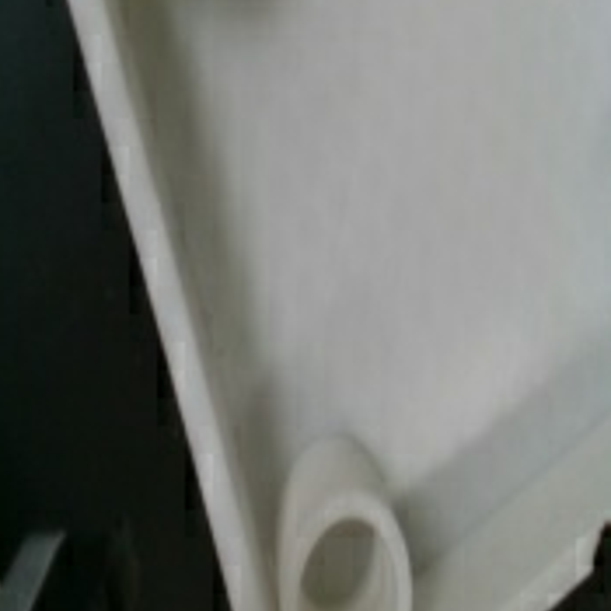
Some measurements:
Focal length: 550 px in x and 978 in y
how far apart point (329, 424) and point (518, 560)
Give it in inches. Tell me briefly. The distance is about 2.3 inches.
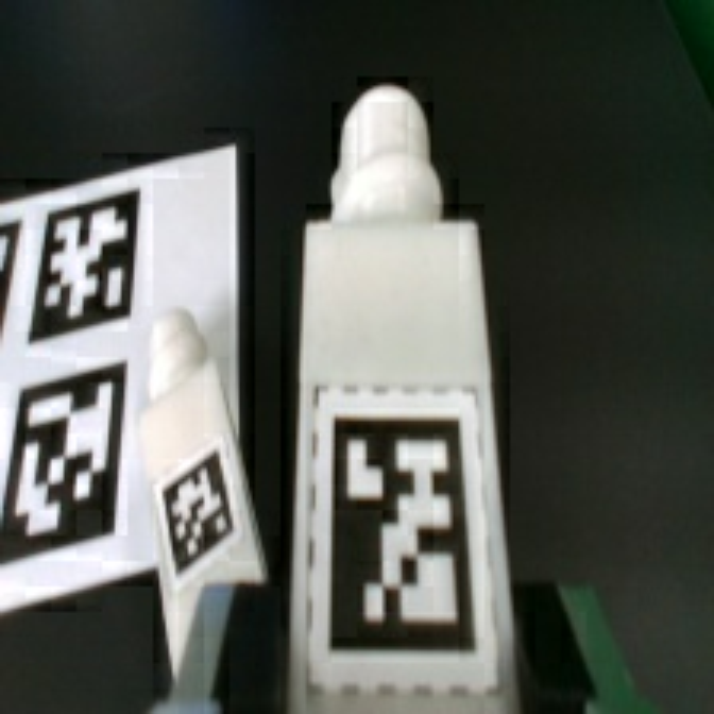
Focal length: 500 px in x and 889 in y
how far apart point (486, 183) and point (58, 68)
Give it in inches. Tell me briefly. The distance is about 10.0 inches.
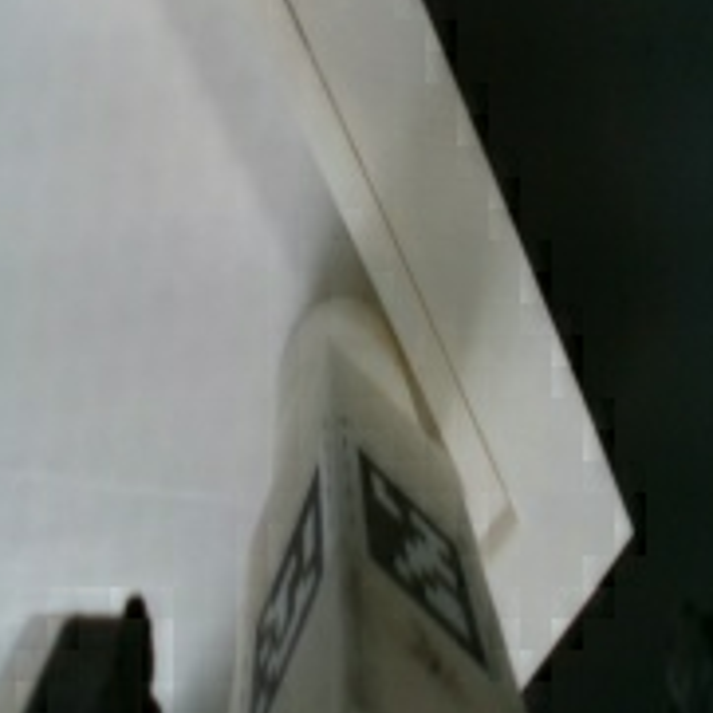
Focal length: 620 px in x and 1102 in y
how far apart point (143, 289) and point (64, 545)
Give it in inches. Tell me briefly. The distance is about 1.7 inches.
